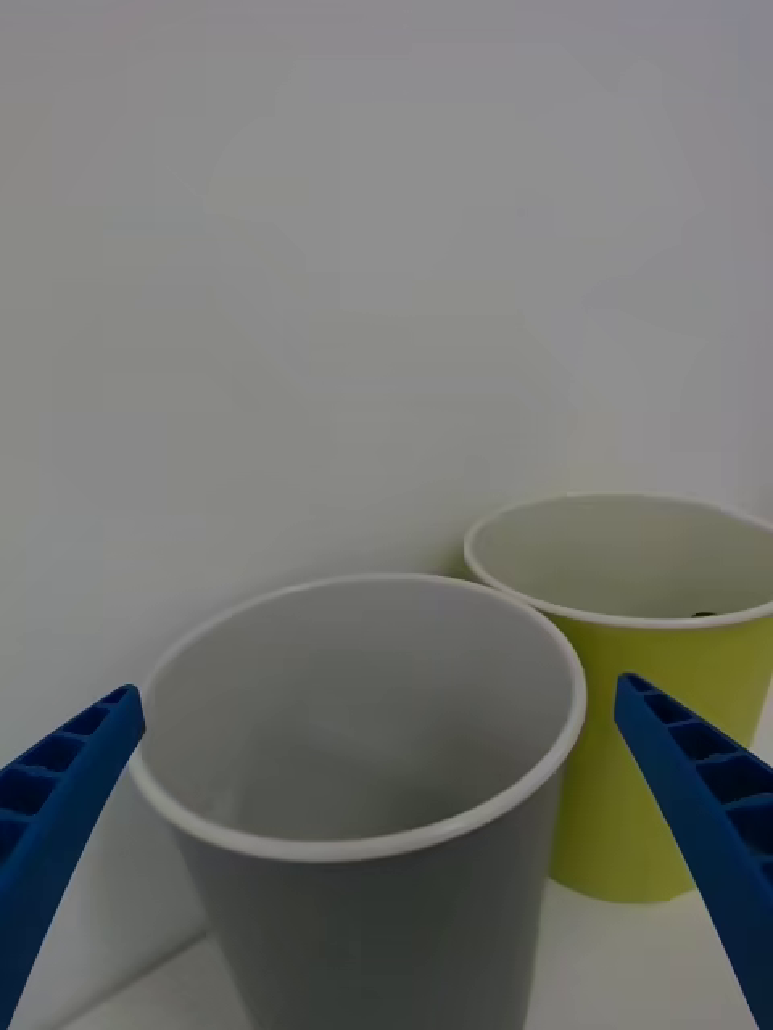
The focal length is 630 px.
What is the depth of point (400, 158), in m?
0.377
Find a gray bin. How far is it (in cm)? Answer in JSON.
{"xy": [363, 771], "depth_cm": 40.4}
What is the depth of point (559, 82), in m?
0.426
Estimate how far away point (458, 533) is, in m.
0.478
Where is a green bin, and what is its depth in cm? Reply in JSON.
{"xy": [622, 776], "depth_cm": 37.4}
